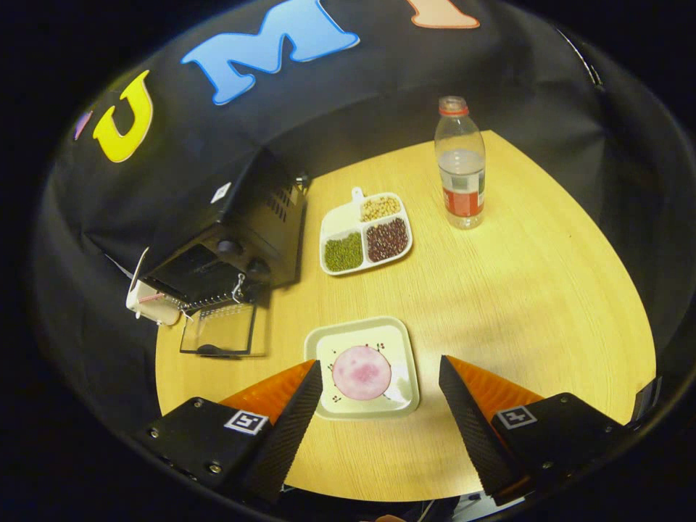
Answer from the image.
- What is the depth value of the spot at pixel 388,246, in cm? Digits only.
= 34.6
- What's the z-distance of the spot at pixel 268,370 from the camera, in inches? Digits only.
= 13.1
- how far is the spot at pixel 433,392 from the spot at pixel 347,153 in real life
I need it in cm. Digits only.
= 56.3
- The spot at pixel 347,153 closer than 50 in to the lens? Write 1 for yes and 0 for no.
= 1
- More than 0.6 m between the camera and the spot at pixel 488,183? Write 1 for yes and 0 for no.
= 0
